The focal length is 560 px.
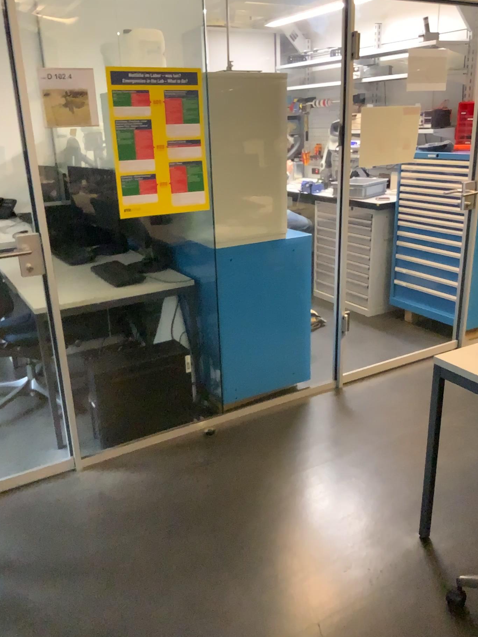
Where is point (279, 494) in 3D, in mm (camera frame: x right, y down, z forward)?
(172, 739, 2366)

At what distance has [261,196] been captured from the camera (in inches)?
108

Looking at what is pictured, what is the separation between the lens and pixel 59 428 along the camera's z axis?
2810mm

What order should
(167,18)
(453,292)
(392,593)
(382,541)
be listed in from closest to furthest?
(392,593) → (382,541) → (167,18) → (453,292)

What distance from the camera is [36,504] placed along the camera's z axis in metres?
2.36

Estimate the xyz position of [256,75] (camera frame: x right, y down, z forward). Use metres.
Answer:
(0.08, -1.11, 2.56)

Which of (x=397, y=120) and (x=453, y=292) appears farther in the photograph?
(x=453, y=292)

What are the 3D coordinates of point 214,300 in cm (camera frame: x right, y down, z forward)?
(-12, -9, 285)

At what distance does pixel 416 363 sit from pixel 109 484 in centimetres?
202

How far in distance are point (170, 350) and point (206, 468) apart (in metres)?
0.60

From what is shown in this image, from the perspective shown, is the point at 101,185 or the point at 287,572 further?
the point at 101,185

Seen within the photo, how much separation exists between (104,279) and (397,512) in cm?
182

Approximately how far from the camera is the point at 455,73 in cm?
410

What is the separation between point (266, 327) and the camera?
2997mm

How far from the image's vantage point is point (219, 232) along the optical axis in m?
2.72

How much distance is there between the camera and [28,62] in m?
2.06

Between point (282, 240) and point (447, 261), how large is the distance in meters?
1.49

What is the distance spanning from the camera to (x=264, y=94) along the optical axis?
2596 millimetres

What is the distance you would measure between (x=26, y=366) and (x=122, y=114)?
189 cm

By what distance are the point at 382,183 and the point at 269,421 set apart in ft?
7.28

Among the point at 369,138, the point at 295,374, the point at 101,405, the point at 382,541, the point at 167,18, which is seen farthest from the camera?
the point at 295,374

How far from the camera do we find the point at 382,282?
4374 millimetres

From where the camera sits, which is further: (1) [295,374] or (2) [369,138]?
(1) [295,374]
